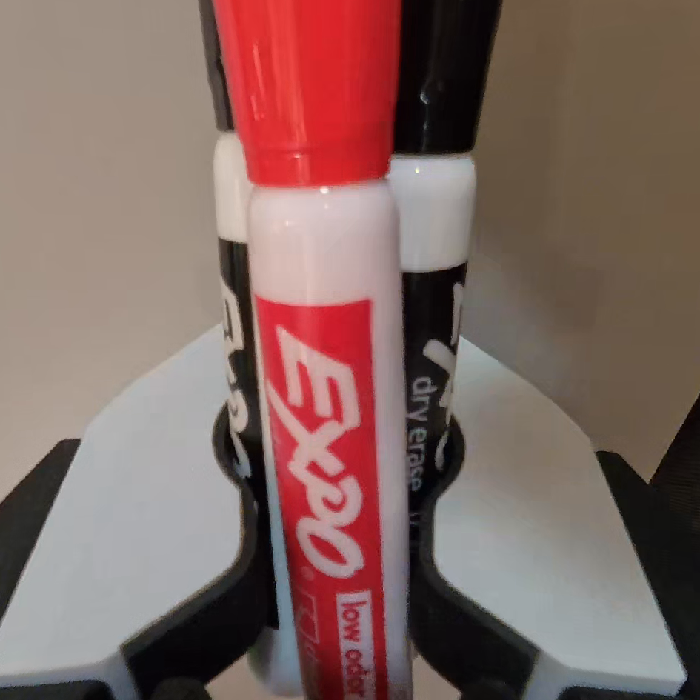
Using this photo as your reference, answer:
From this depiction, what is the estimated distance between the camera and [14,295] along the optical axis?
161 mm

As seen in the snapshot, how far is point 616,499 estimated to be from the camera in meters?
0.08

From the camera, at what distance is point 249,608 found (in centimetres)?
7.4

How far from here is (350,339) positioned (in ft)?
0.21

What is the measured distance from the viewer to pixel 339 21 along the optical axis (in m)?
0.05

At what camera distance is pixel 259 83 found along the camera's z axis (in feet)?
0.18

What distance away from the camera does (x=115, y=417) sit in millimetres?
98
